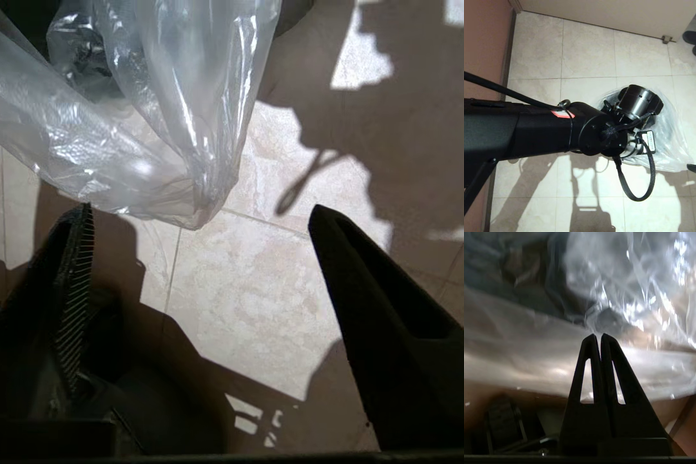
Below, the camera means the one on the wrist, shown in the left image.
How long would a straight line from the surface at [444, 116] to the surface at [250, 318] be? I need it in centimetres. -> Best guess: 32.0 cm.
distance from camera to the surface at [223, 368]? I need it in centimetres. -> Maybe 61.2 cm.
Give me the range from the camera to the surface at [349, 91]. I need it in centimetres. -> 43.2 cm, roughly.
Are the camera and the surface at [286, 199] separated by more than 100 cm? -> nope
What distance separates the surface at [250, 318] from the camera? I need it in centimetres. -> 56.7 cm.
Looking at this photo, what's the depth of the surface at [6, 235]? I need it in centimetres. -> Looks like 65.3 cm.
